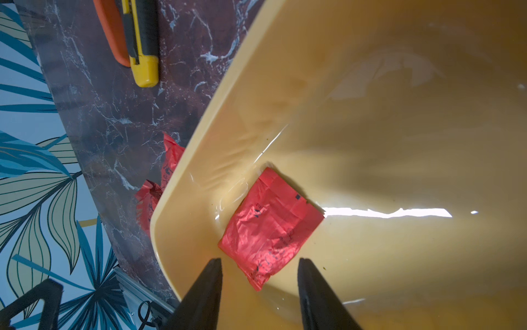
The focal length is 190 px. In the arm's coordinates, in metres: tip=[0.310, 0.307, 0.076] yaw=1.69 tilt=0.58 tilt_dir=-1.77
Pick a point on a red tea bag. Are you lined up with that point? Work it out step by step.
Red tea bag: at (273, 222)
Where the gripper would land: (295, 220)
Offset right in the image: about -0.016 m
Offset up in the image: about -0.005 m
Image right, in the arm's axes = (cos(yaw), sin(yaw)) = (cos(1.69), sin(1.69)) = (-0.119, 0.993)
Image up, in the arm's axes = (-sin(yaw), cos(yaw)) = (-0.993, -0.119)
Move = offset right * image right + offset up * image up = -0.016 * (-0.119, 0.993) + (-0.005) * (-0.993, -0.119) = (0.007, -0.015) m
Target = tip + move = (0.310, 0.307) + (0.007, -0.015) = (0.317, 0.292) m
Distance to move = sqrt(0.007^2 + (-0.015)^2) = 0.017 m
Lined up (within 0.02 m)? 0.017 < 0.02, so yes
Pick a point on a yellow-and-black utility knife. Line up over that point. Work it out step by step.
Yellow-and-black utility knife: at (145, 37)
Where the gripper would land: (295, 220)
Offset right in the image: about -0.150 m
Offset up in the image: about 0.129 m
Image right, in the arm's axes = (cos(yaw), sin(yaw)) = (cos(1.69), sin(1.69)) = (-0.119, 0.993)
Image up, in the arm's axes = (-sin(yaw), cos(yaw)) = (-0.993, -0.119)
Move = offset right * image right + offset up * image up = -0.150 * (-0.119, 0.993) + 0.129 * (-0.993, -0.119) = (-0.110, -0.164) m
Target = tip + move = (0.310, 0.307) + (-0.110, -0.164) = (0.200, 0.143) m
Distance to move = sqrt((-0.110)^2 + (-0.164)^2) = 0.197 m
Lined up to begin with (within 0.02 m)? 0.197 >= 0.02, so no
